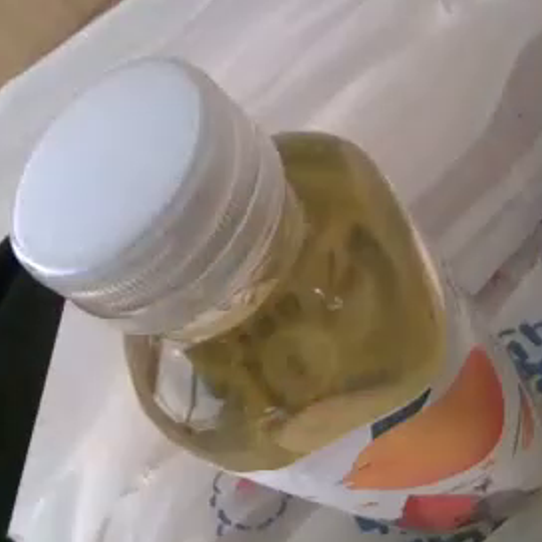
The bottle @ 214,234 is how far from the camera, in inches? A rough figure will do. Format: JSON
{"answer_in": 3}
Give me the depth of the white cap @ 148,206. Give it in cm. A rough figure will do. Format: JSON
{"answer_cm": 8}
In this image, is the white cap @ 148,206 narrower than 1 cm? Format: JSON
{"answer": false}
